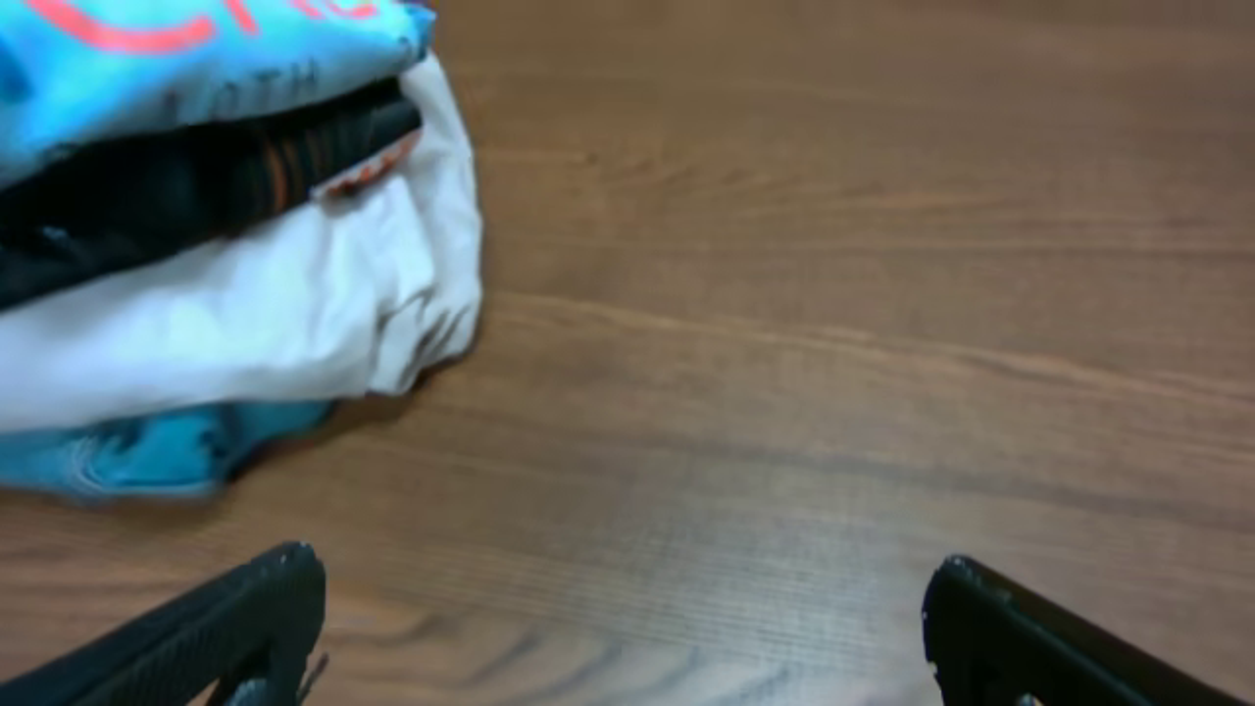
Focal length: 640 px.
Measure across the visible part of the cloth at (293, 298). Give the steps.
Actual size ≈ 20.6 cm
Edges: (82, 424), (476, 189)
Size in pixels = √((476 − 82)² + (424 − 189)²) = 459 px
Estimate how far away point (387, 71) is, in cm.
27.3
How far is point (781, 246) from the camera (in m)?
0.359
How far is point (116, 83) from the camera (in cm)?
17.4
